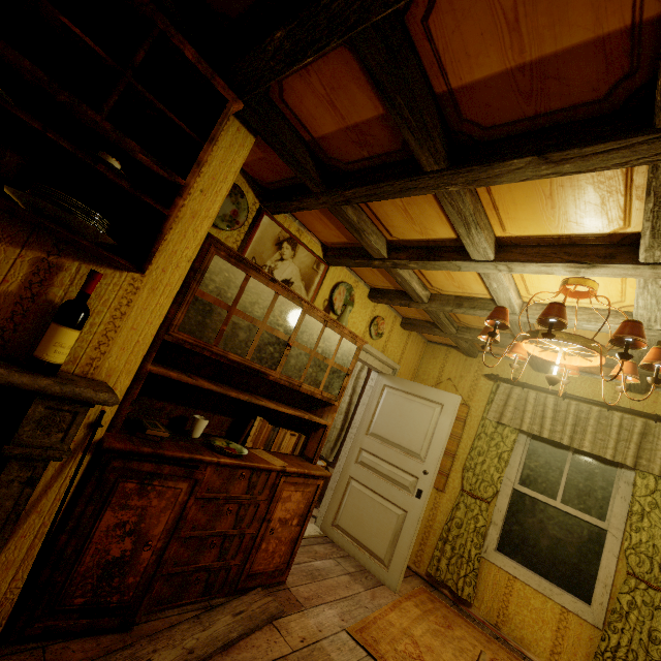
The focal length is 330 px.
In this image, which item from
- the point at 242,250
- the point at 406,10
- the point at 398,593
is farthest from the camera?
the point at 398,593

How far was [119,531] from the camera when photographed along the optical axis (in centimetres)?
174

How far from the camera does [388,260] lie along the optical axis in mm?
2773

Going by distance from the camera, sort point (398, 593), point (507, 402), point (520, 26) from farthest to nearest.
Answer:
point (507, 402) > point (398, 593) > point (520, 26)

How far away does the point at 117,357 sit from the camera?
5.45 feet

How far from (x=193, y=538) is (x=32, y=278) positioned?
1755 mm

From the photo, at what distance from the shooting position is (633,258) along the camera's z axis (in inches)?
67.5

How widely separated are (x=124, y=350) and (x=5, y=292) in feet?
1.65

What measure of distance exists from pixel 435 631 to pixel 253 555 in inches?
74.4

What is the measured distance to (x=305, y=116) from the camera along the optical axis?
1.80 meters

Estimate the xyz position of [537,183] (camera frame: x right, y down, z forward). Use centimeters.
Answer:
(102, -72, 162)

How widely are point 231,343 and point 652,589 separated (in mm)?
4089

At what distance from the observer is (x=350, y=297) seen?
3.66 meters

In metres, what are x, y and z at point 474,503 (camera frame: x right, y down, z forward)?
(1.68, 2.02, 3.85)

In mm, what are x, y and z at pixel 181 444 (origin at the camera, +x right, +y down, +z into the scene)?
(-937, 716, 2074)

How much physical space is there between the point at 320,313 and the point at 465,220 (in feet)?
4.25

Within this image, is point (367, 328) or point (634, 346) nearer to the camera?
point (634, 346)

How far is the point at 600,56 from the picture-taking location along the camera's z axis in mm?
1071

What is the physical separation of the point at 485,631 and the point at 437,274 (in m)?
3.64

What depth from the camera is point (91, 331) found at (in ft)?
5.13

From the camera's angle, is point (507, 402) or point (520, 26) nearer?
point (520, 26)

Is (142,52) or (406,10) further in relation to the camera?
(142,52)

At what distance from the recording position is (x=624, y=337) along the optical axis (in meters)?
1.68
